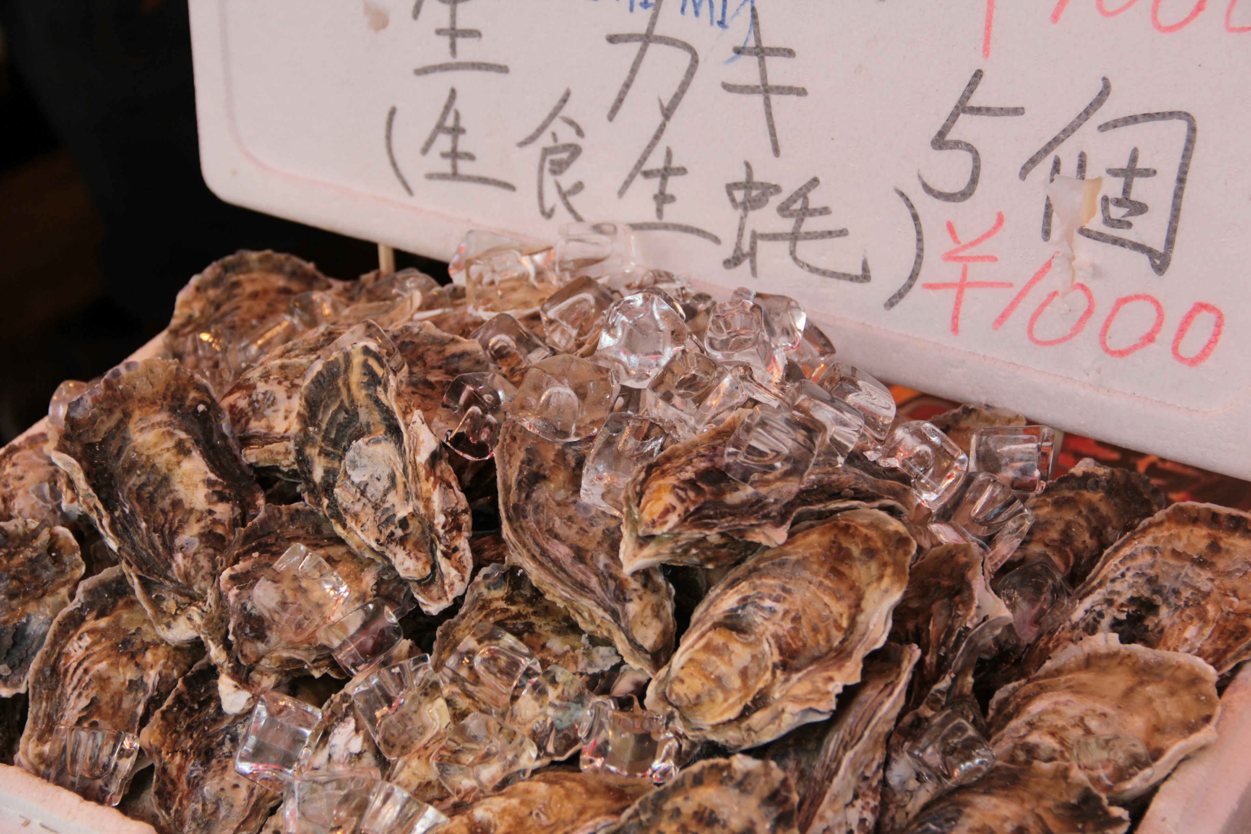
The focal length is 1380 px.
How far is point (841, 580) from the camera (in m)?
0.42
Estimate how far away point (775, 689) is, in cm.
40.2
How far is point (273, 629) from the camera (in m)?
0.45
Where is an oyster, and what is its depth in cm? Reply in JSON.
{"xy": [731, 508], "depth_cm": 42.1}
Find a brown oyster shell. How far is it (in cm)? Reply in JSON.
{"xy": [160, 484], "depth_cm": 49.7}
